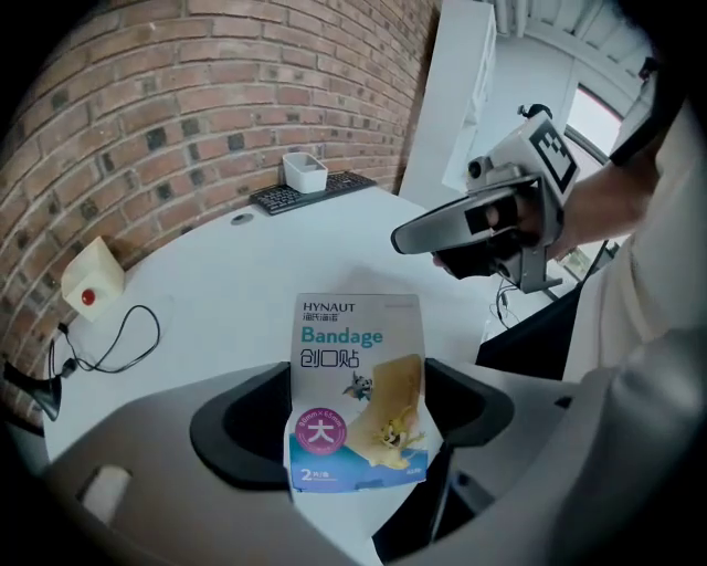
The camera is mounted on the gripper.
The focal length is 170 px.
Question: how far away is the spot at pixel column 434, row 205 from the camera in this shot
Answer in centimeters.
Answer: 94.5 centimeters

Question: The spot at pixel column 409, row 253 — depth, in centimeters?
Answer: 14.0 centimeters

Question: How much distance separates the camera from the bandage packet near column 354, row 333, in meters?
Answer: 0.105 meters

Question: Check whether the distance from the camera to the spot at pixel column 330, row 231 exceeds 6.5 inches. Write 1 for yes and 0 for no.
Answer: 1

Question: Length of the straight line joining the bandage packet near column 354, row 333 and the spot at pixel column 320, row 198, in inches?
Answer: 17.4 inches

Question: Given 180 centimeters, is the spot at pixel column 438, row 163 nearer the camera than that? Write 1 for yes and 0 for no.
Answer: 1

